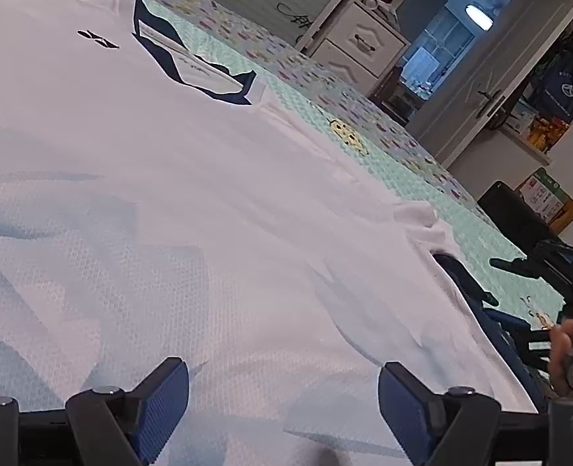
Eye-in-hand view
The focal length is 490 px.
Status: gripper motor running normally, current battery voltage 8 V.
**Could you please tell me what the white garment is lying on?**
The white garment is lying on a patterned, light green bedspread.

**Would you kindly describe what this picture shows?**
A pale shirt with dark trim is spread out on a patterned bed in front of gripper fingers, with white drawers and other furniture in the background.

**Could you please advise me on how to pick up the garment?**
Pinch a fold of the fabric gently and lift it slowly so that it doesn't snag or pull the bedspread along.

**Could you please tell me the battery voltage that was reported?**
The reported battery voltage is 8 V.

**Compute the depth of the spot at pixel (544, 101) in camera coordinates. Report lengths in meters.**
2.65 m

